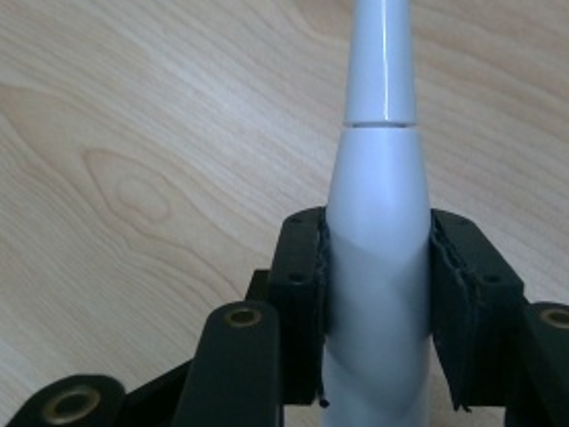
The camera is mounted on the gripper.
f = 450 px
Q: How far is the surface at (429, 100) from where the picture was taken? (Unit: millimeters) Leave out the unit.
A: 165
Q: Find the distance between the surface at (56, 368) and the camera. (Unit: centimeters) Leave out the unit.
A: 16.8
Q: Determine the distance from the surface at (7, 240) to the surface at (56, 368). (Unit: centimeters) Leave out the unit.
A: 5.3
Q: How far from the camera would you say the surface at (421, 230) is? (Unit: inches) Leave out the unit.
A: 3.5
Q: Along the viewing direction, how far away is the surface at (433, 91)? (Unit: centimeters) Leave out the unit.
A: 16.5
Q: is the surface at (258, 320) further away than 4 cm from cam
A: Yes
